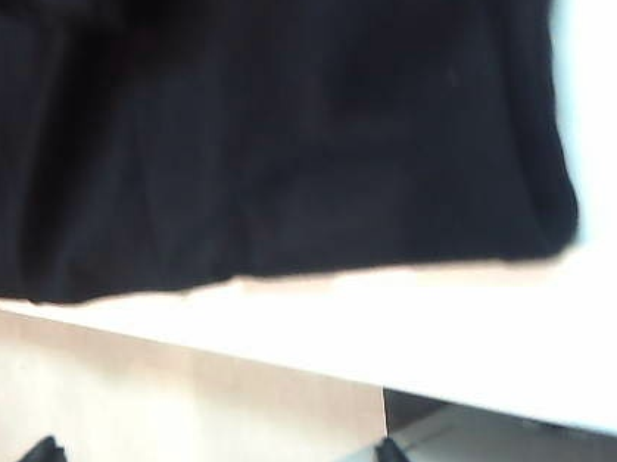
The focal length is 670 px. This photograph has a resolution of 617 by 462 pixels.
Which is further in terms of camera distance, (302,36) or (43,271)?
(43,271)

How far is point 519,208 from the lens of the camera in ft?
0.406

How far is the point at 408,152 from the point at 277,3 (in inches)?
1.94

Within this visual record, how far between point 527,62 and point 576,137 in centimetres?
1.6

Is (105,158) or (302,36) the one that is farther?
(105,158)

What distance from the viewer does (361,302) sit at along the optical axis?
6.33 inches

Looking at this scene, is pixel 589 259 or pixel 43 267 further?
pixel 43 267

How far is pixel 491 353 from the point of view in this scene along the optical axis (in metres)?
0.141

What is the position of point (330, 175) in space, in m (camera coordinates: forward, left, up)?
(0.150, -0.005, 0.012)

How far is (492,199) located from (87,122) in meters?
0.135

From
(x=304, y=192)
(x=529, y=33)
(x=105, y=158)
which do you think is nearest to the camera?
(x=529, y=33)

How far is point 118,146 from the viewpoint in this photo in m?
0.200

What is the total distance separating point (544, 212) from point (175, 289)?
112 millimetres

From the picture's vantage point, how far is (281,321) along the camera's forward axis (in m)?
0.179

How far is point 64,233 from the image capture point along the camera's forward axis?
0.230 metres

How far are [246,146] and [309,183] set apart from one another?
0.023m

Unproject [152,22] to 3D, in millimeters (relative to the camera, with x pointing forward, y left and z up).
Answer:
(179, 42, 57)

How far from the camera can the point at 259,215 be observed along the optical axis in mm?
166

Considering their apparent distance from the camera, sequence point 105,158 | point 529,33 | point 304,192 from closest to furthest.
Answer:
point 529,33 → point 304,192 → point 105,158

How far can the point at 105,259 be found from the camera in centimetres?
22.0

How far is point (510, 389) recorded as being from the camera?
0.140 metres

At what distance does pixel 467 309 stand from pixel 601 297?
27mm

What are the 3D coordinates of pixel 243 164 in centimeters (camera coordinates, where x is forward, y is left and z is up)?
(16.8, 1.6, 1.7)
